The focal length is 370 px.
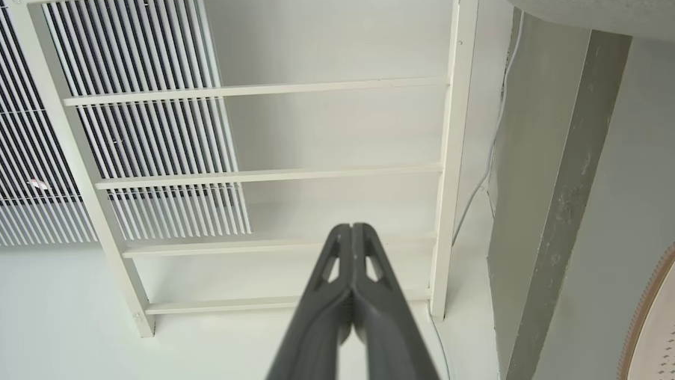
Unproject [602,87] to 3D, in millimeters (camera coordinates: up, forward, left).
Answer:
(177, 623, -458)

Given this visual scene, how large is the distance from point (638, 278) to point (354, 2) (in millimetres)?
837

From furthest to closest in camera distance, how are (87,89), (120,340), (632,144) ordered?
(120,340) → (87,89) → (632,144)

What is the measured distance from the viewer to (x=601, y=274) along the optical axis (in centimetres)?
68.8

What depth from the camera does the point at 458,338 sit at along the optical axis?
1022 mm

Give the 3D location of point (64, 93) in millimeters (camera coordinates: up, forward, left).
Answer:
(204, 767, 574)

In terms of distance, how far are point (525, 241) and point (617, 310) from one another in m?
0.233

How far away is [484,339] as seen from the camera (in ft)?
3.354

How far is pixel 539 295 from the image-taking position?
0.830 meters

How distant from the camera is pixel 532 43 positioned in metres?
0.776

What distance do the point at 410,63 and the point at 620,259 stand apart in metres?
0.656

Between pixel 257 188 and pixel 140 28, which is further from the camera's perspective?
pixel 257 188

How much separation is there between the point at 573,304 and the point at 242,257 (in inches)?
34.18

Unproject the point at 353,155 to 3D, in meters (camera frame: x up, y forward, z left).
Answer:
(0.100, 1.095, -0.048)

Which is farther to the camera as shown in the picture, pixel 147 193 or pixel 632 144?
pixel 147 193

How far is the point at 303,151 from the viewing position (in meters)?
1.088

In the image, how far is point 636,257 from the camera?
598 mm

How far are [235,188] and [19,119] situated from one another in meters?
0.600

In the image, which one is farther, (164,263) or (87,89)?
(164,263)

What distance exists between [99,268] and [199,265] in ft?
1.122

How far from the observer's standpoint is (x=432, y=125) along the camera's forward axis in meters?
1.058

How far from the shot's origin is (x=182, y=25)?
0.749 metres

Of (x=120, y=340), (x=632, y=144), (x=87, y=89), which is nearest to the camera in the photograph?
(x=632, y=144)
